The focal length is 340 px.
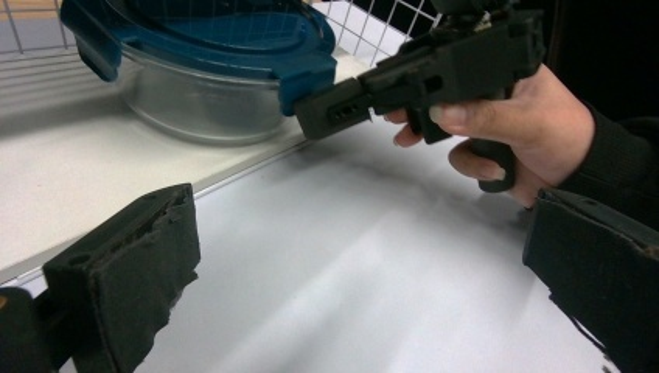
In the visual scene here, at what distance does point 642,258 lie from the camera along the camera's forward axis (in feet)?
0.207

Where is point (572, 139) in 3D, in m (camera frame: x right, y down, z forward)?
(0.139, -0.027, 0.191)

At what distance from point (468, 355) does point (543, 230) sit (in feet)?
0.449

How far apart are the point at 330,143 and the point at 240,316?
162mm

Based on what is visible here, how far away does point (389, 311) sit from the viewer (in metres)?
0.194

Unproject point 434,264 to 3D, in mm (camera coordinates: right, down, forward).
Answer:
(71, 53, 228)

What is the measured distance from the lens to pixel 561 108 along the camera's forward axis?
0.622 ft

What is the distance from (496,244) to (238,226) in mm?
195

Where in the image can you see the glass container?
(195, 97)

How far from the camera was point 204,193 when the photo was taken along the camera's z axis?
0.685ft

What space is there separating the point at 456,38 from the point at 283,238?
0.148m

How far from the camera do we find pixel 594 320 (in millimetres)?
73

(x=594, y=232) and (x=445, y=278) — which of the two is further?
(x=445, y=278)

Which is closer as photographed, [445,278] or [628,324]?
[628,324]

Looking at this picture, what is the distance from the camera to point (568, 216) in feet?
0.256

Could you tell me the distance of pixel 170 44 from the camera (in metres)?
0.171

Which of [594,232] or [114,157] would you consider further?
[114,157]

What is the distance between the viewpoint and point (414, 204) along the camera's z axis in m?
0.265
